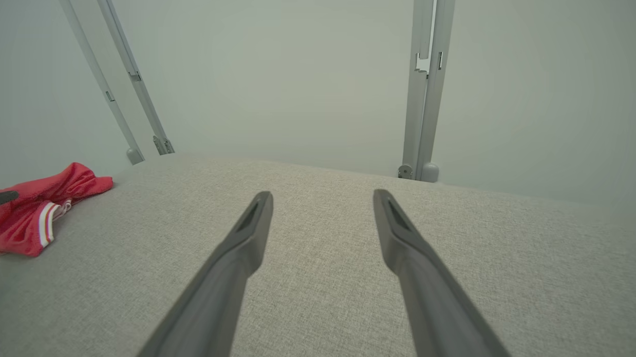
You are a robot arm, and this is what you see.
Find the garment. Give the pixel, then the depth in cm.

(32,209), 34.6 cm

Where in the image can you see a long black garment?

not in this picture

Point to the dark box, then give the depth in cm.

no dark box visible

